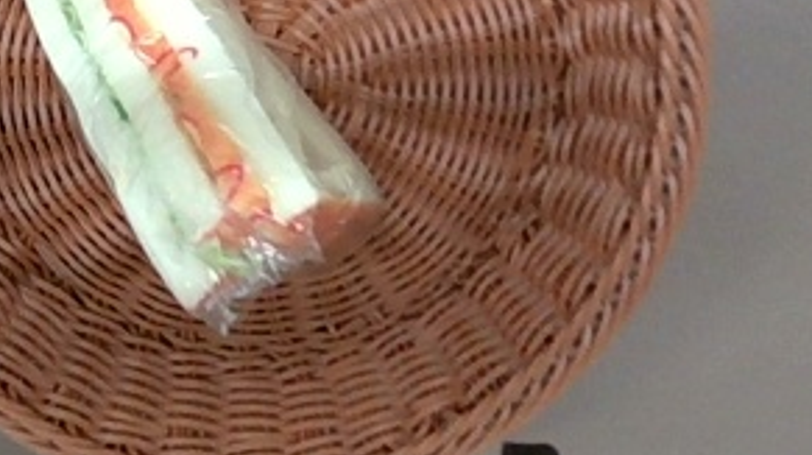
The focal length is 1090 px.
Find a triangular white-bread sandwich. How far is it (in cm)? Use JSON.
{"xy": [241, 188], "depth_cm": 28.2}
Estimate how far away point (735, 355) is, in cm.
42.0
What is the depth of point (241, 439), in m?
0.388
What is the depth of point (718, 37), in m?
0.393
